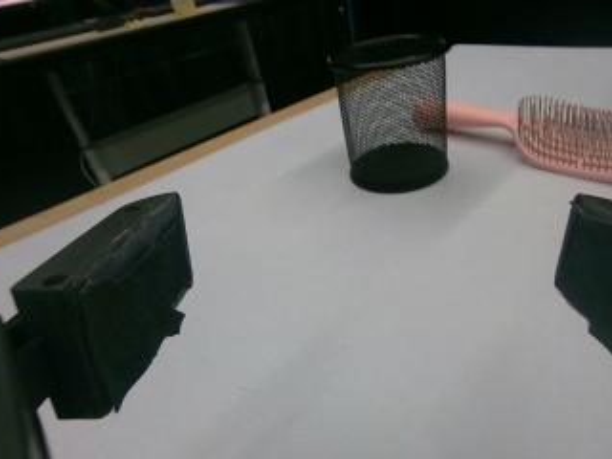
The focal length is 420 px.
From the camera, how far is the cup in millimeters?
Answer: The depth of the cup is 297 millimeters.
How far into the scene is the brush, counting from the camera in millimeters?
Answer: The brush appears at a camera distance of 288 millimeters.
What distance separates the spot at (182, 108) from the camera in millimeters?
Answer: The picture puts the spot at (182, 108) at a depth of 1844 millimeters.
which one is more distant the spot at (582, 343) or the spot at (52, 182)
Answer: Between the spot at (582, 343) and the spot at (52, 182), the more distant from the lens is the spot at (52, 182).
